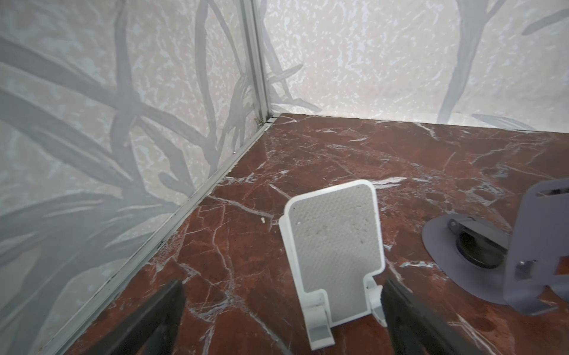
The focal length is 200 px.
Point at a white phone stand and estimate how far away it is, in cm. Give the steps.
Position in the image: (335, 245)
Edge pixels: (322, 189), (356, 319)
Size in pixels = √((356 - 322)² + (319 - 189)²) = 134 px
Actual size ≈ 9.6 cm
Distance from the camera = focal length × actual size / size in pixels = 200 × 9.6 / 134 = 14.3 cm
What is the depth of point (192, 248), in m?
0.22
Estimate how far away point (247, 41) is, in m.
0.42
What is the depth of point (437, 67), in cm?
35.5
